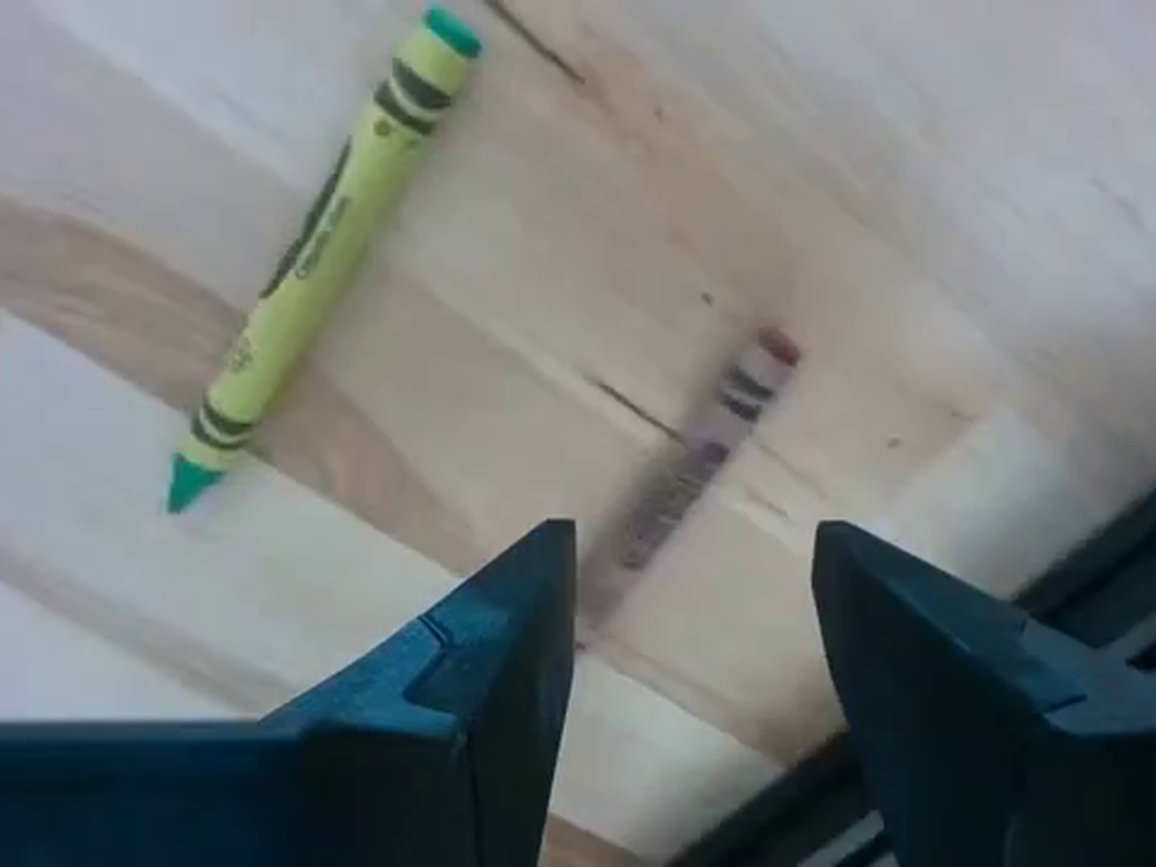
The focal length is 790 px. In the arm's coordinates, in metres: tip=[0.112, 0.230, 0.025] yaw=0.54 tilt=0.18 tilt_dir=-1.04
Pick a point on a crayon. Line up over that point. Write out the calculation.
Crayon: at (437, 51)
Where the gripper would land: (694, 421)
Error right in the picture ≈ -0.038 m
Error up in the picture ≈ 0.060 m
Picture right, in the arm's axes = (cos(yaw), sin(yaw)) = (cos(0.54), sin(0.54)) = (0.858, 0.514)
Picture up, in the arm's axes = (-sin(yaw), cos(yaw)) = (-0.514, 0.858)
Move = error right · picture right + error up · picture up = -0.038 · (0.858, 0.514) + 0.060 · (-0.514, 0.858) = (-0.063, 0.032) m
New position = tip + move = (0.112, 0.230) + (-0.063, 0.032) = (0.049, 0.262) m
Length of the move = √((-0.063)² + 0.032²) = 0.071 m
Lined up before moving (within 0.02 m)? 0.071 ≥ 0.02, so no
